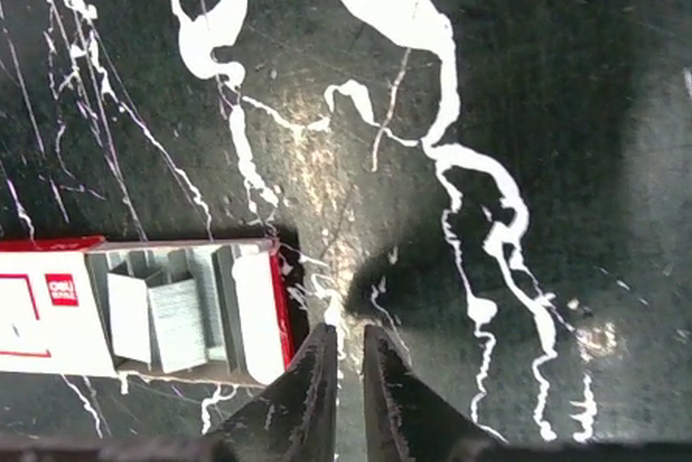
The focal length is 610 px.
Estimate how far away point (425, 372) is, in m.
0.108
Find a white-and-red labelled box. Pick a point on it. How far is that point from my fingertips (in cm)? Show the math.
Where the fingertips would meet: at (351, 344), depth ≈ 14.9 cm
White-and-red labelled box: at (13, 305), depth ≈ 17.6 cm
Forward = object depth - fingertip depth = 17.6 - 14.9 = 2.7 cm
Right of the fingertips ≈ -9.9 cm
Down from the fingertips ≈ -0.7 cm
Total distance = √(forward² + right² + down²) = √(2.7² + (-9.9)² + (-0.7)²) = 10.3 cm
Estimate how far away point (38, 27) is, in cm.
15.5
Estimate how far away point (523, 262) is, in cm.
14.4
